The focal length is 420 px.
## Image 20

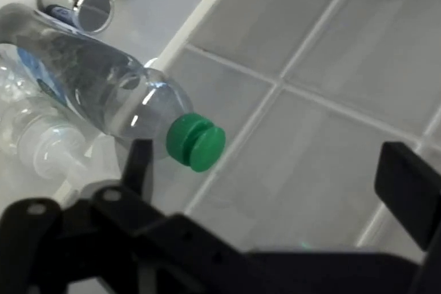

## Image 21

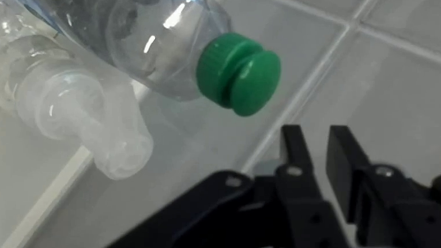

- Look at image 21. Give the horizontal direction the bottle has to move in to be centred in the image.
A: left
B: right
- B
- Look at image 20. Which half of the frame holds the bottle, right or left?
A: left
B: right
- A
